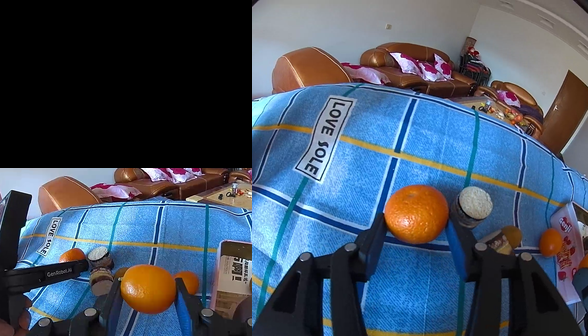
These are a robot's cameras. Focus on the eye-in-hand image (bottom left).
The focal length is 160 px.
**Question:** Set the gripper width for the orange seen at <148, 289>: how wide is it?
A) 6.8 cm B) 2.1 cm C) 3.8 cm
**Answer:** C

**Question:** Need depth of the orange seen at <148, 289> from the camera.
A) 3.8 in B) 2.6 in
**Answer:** A

